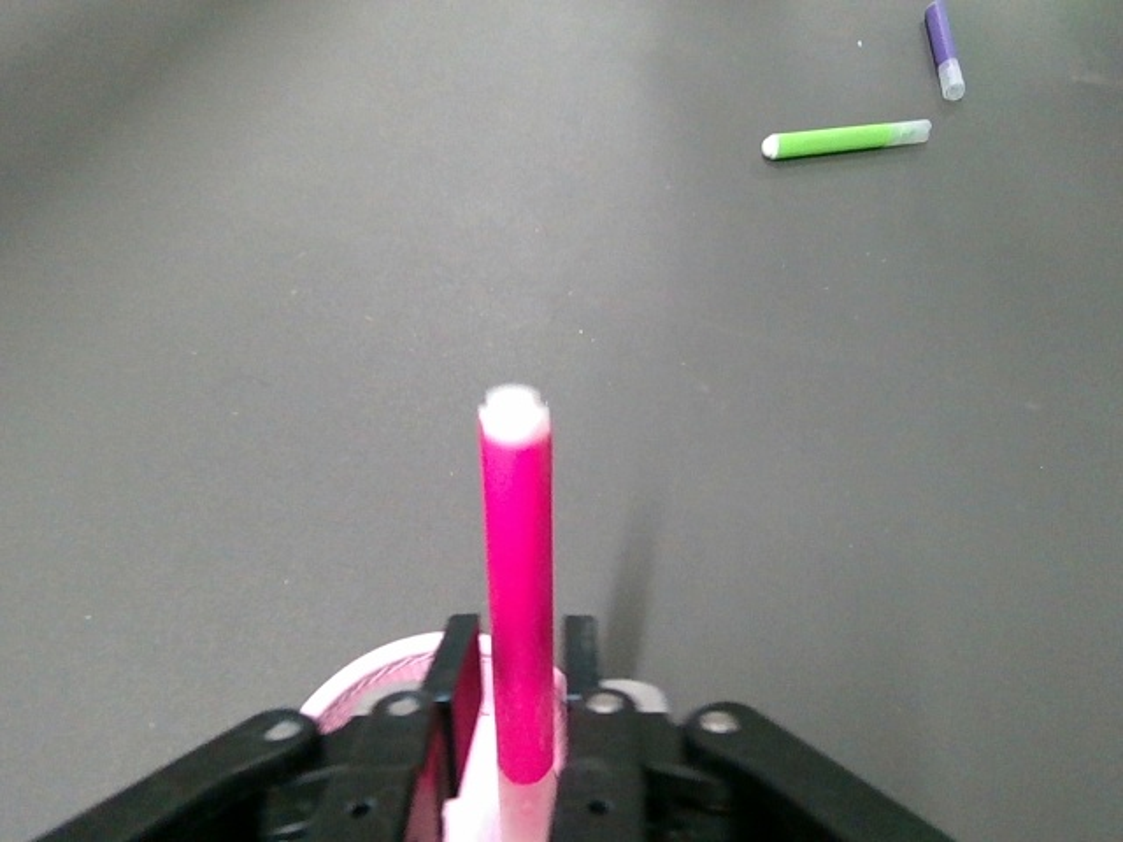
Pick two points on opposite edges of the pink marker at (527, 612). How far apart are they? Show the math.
Actual span ~ 1.3 cm
Edge pixels: (491, 613), (552, 612)
Span in pixels = sqrt((552 - 491)**2 + (613 - 612)**2) = 61 px
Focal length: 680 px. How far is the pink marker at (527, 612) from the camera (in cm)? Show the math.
Depth = focal length * actual span / span in pixels = 680 * 1.3 / 61 = 14.5 cm
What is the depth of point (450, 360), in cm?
35.0
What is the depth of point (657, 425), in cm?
34.1
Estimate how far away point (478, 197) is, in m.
0.417
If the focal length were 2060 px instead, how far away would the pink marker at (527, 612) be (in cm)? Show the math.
Depth = focal length * actual span / span in pixels = 2060 * 1.3 / 61 = 43.9 cm
